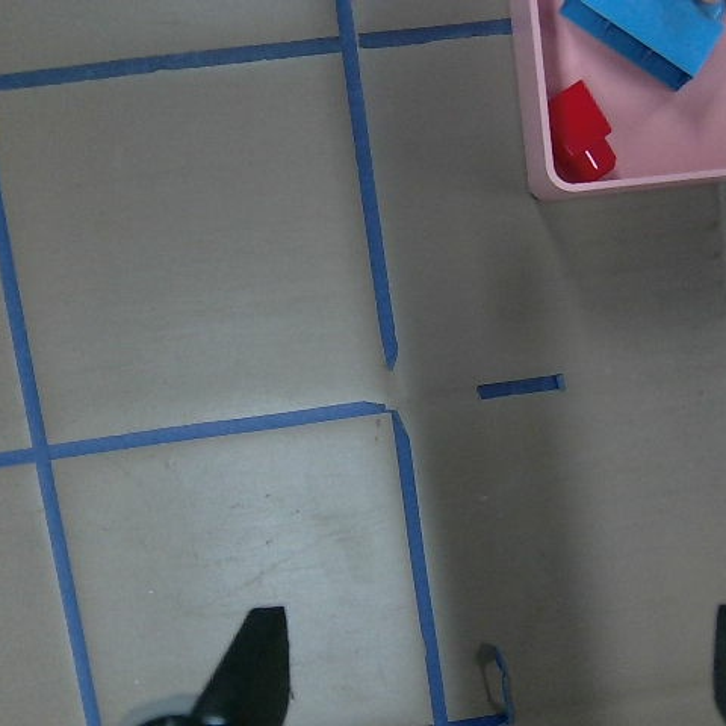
Prompt: Break down the path from the hand to the red block near (583, 135) into its three gripper-frame parts.
A: 6.8 cm left, then 17.0 cm down, then 30.6 cm forward
B: 6.8 cm right, then 17.0 cm down, then 30.6 cm forward
C: 6.8 cm left, then 17.0 cm up, then 30.6 cm forward
D: 6.8 cm right, then 17.0 cm up, then 30.6 cm forward
Response: D

